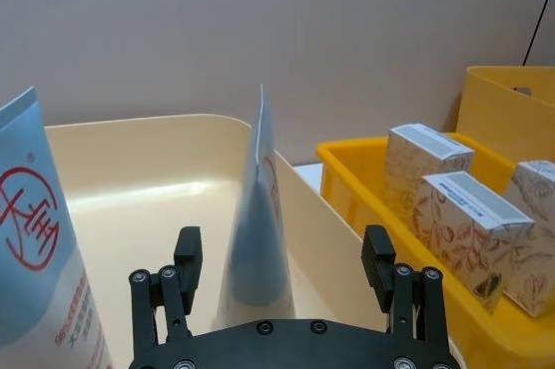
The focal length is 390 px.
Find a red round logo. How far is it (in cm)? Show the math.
Position in the image: (25, 198)
Endpoints: (24, 167), (29, 268)
Size in pixels = sqrt((29 - 24)**2 + (268 - 167)**2) = 101 px
Real size ~ 3.6 cm
Depth = focal length * real size / size in pixels = 390 * 3.6 / 101 = 13.9 cm
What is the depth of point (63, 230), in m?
0.16
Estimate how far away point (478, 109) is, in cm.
48.6
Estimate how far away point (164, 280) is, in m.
0.15
